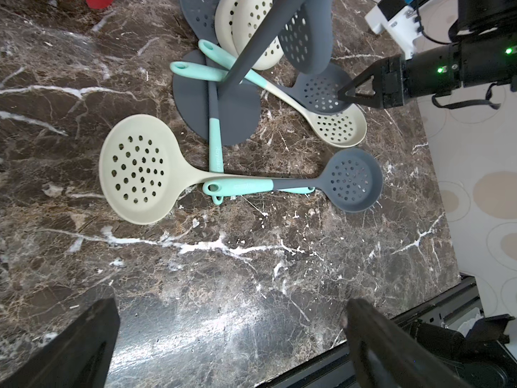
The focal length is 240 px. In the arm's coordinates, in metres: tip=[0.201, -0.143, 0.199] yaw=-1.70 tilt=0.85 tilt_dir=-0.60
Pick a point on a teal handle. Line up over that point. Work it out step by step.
Teal handle: at (208, 47)
Where the gripper would land: (149, 268)
Offset right in the image: about 0.046 m
Offset up in the image: about 0.256 m
Image right, in the arm's axes = (cos(yaw), sin(yaw)) = (cos(-1.70), sin(-1.70)) = (-0.129, -0.992)
Image up, in the arm's axes = (-sin(yaw), cos(yaw)) = (0.992, -0.129)
Move = offset right * image right + offset up * image up = 0.046 * (-0.129, -0.992) + 0.256 * (0.992, -0.129) = (0.248, -0.079) m
New position = tip + move = (0.201, -0.143) + (0.248, -0.079) = (0.449, -0.222) m
Length of the move = sqrt(0.248^2 + (-0.079)^2) = 0.260 m
Lined up before moving (within 0.02 m)? 0.260 >= 0.02, so no
